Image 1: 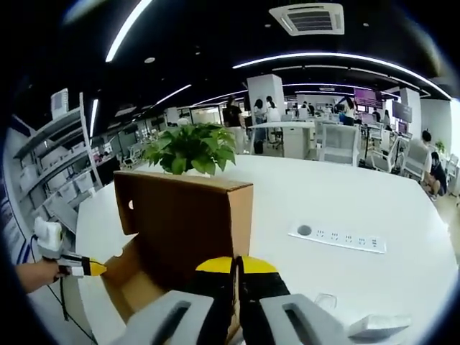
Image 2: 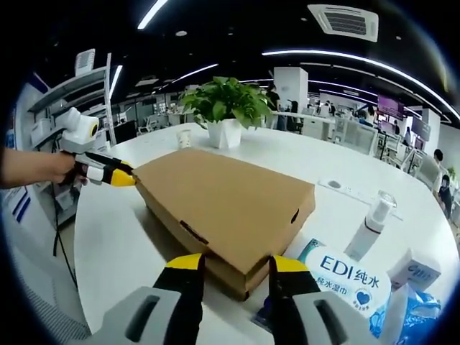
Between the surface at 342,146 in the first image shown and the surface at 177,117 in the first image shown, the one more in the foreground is the surface at 342,146 in the first image shown.
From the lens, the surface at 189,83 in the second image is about 5.34 m away.
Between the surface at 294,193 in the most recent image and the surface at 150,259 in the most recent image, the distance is 0.23 m.
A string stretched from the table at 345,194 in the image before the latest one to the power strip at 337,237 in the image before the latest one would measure 0.24 m.
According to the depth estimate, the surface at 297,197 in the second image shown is 0.15 m from the camera.
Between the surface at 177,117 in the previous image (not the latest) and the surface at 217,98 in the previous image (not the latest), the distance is 1.85 m.
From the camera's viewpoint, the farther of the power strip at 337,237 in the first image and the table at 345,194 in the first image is the table.
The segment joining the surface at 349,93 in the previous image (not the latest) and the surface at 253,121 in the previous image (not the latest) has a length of 4.48 m.
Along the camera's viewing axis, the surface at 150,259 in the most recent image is 0.19 m out.
